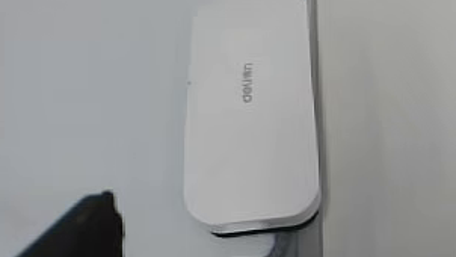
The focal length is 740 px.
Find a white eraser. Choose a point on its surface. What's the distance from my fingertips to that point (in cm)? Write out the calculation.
Where the fingertips would meet: at (290, 241), depth ≈ 12.1 cm
White eraser: at (252, 180), depth ≈ 31.7 cm
Forward = object depth - fingertip depth = 31.7 - 12.1 = 19.6 cm
Right of the fingertips ≈ -1.8 cm
Down from the fingertips ≈ 1.5 cm
Straight-line distance = √(forward² + right² + down²) = √(19.6² + (-1.8)² + 1.5²) = 19.7 cm
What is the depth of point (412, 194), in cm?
35.4
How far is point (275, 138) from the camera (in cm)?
32.8
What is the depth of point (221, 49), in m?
0.364
